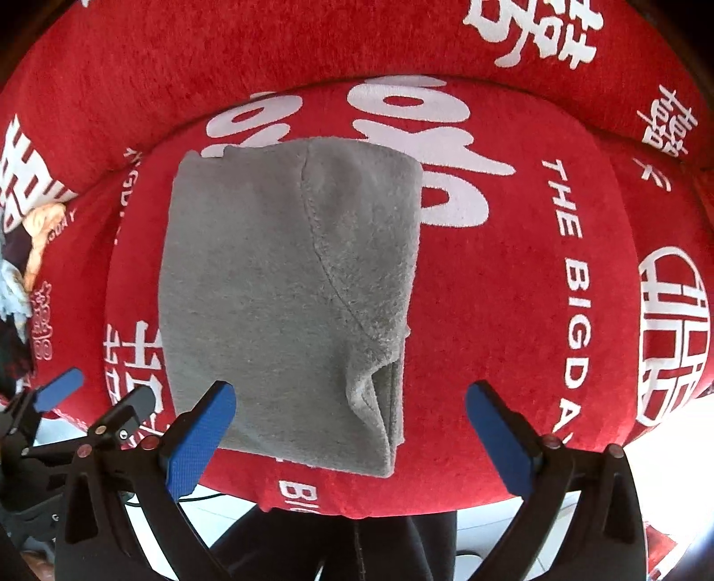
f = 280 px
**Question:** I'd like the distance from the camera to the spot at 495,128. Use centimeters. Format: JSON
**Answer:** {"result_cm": 24.7}

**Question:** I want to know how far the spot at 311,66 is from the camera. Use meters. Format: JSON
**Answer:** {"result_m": 0.232}

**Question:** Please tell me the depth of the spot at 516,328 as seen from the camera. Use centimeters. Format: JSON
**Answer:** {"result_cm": 21.8}

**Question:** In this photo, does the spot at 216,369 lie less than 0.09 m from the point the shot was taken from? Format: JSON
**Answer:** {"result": false}

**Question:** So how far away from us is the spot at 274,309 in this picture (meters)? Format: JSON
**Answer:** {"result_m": 0.195}

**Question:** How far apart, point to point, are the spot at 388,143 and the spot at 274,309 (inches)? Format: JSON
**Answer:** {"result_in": 8.1}

